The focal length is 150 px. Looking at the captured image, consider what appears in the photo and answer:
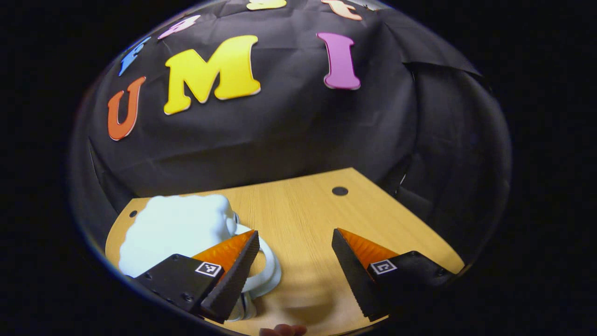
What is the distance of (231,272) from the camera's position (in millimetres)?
63

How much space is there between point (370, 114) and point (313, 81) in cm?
25.2

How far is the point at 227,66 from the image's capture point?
0.31 meters

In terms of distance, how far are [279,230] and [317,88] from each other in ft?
1.56

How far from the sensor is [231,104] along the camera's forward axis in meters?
0.37

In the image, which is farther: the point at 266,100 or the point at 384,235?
the point at 266,100

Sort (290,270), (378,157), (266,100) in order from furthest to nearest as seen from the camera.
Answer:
(378,157) → (266,100) → (290,270)

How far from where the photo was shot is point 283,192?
0.45m

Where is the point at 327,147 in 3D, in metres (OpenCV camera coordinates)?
(0.104, -0.087, 0.506)

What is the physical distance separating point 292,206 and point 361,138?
0.37m

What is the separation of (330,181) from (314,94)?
0.33 meters

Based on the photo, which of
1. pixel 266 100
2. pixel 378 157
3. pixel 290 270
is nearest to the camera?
pixel 290 270

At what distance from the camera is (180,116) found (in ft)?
1.11

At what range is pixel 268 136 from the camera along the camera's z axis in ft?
1.46

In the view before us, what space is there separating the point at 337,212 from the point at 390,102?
513 mm

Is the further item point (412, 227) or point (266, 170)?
point (266, 170)

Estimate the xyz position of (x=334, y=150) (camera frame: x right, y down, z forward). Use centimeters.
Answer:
(13.0, -7.9, 51.6)

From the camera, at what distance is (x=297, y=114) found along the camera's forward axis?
43.0 cm

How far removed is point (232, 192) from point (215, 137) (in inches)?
8.44

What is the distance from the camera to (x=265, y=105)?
0.40m

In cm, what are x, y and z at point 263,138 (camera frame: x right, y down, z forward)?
(-10.7, -11.0, 44.2)

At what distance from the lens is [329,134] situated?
0.48m

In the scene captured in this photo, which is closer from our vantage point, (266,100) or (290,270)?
(290,270)
